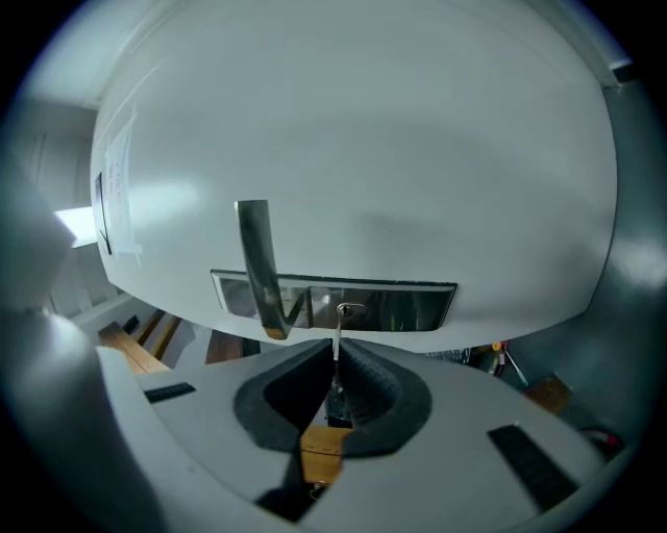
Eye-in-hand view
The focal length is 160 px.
What's the depth of the keyhole at pixel (346, 310) in this frame?
Answer: 20.2cm
Would you say the lock plate at pixel (396, 308) or the handle at pixel (257, 265) is farther from the camera?
Answer: the lock plate
ok so the surface at (300, 313) and the surface at (416, 254), which one is further away from the camera in this shot
Answer: the surface at (300, 313)
What depth would a depth sensor at the camera report for the surface at (423, 256)?
Answer: 17.2cm
What's the range from the camera to the surface at (220, 136)?
Answer: 13.8cm
Is the surface at (304, 188) nearer than 30cm to the camera or not? True or false?
Answer: true
The surface at (282, 321) is how far from the camera?
Answer: 14.9cm
